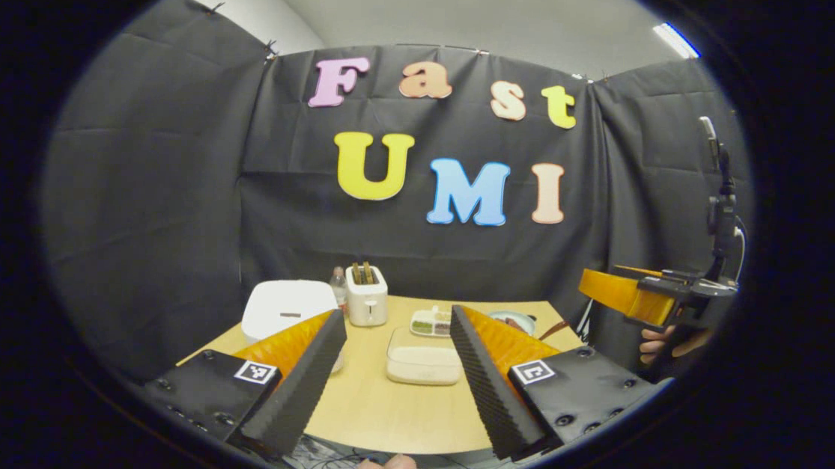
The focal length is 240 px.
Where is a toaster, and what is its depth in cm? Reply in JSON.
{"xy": [365, 298], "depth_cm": 73.4}
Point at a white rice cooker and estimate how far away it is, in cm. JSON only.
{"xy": [285, 305], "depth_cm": 54.1}
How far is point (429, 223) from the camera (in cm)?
106.3
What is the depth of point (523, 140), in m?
0.956
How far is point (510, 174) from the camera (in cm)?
98.0
